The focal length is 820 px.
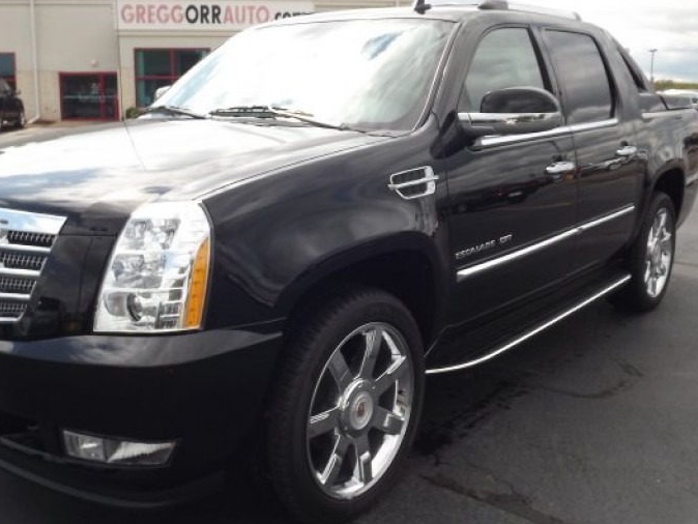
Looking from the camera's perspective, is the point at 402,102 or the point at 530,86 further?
the point at 530,86

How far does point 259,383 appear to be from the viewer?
8.14 ft

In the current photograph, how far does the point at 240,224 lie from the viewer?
2450 millimetres

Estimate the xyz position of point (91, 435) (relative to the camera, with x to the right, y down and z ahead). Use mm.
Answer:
(-745, 502, 2346)

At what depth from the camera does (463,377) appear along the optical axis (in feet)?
14.5

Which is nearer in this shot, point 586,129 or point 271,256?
point 271,256

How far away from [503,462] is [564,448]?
12.4 inches

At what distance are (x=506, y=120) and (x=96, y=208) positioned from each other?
1861 millimetres

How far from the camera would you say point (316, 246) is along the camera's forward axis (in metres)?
2.63

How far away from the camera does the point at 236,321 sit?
2.40m

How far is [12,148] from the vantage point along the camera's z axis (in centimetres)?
324

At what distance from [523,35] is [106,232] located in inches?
104

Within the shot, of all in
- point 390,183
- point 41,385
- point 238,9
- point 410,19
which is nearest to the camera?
point 41,385

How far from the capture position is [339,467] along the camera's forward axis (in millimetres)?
2893

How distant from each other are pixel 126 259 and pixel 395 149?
1170 mm

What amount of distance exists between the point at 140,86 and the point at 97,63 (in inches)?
82.6

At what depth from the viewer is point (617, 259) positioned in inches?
204

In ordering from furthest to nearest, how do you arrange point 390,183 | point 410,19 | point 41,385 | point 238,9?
point 238,9 > point 410,19 > point 390,183 > point 41,385

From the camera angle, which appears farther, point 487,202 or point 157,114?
point 157,114

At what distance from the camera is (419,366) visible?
318cm

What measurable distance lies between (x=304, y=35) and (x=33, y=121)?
3194 cm

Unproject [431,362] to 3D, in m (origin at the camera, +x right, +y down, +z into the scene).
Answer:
(0.34, 0.42, 3.44)

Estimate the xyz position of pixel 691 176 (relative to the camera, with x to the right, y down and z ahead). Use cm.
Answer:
(249, -62, 612)
